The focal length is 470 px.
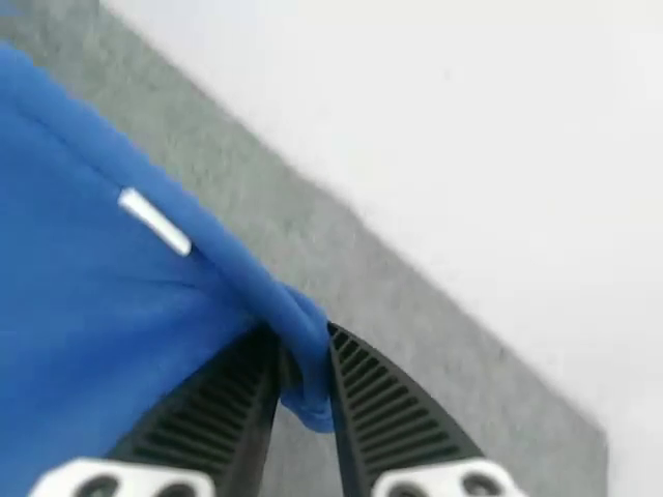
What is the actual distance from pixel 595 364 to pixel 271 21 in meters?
0.405

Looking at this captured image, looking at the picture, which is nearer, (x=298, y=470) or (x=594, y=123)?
(x=298, y=470)

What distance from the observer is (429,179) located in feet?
1.207

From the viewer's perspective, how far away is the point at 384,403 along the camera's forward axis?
0.096 metres

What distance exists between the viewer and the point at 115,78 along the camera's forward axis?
294 mm

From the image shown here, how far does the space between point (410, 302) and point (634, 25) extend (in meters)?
0.239

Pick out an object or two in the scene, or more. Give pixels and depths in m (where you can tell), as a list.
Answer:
- small white tag (153, 221)
- grey table (311, 249): 0.342 m

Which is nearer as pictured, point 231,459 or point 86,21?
point 231,459

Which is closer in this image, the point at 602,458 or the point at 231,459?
the point at 231,459

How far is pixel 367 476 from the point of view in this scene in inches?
3.12

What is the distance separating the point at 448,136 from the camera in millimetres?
340

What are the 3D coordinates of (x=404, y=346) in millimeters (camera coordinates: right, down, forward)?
(49, 76, 366)

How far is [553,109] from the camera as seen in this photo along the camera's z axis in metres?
0.307

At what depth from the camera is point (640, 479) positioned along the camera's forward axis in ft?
1.475

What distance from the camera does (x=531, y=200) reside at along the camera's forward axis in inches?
13.86

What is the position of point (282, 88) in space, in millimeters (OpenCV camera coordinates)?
(-45, -121, 351)

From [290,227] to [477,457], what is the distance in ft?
0.879

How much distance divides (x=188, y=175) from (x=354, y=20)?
0.488 ft
